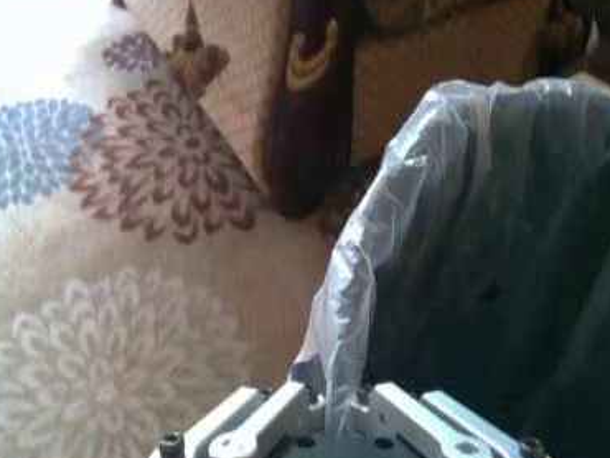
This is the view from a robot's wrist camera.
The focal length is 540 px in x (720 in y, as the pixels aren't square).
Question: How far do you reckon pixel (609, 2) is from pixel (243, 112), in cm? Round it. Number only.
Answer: 67

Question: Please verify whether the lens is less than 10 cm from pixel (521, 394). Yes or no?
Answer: No.

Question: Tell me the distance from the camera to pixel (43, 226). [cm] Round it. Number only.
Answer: 111

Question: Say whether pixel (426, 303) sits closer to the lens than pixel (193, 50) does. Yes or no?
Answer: Yes.

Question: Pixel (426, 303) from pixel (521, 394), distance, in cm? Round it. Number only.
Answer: 7

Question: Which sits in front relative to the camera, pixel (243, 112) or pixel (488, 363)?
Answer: pixel (488, 363)

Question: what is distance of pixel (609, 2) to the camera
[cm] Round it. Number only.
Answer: 54

